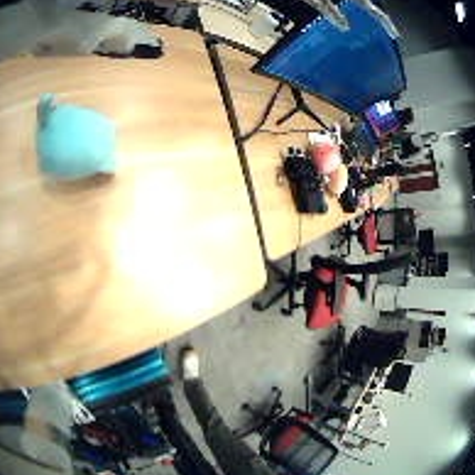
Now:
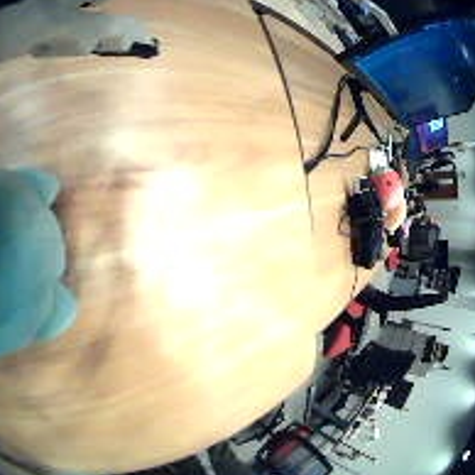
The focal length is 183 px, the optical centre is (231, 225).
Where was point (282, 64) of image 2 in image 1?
[227, 78]
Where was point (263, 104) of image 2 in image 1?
[205, 101]
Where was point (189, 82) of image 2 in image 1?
[166, 93]
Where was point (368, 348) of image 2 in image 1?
[360, 334]
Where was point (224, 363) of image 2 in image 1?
[185, 234]
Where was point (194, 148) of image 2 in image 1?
[168, 121]
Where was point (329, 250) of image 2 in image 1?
[269, 197]
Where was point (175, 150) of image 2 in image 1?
[160, 122]
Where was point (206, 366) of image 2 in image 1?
[173, 232]
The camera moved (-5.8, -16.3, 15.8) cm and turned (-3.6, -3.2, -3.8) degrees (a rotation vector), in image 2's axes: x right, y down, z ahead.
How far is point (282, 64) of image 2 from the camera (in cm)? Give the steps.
In image 1: (227, 78)
Lens distortion: too large to triangulate
Depth by eye ≈ 27.8 cm
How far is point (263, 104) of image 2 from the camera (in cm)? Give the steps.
In image 1: (205, 101)
Lens distortion: too large to triangulate
Depth by eye ≈ 19.5 cm
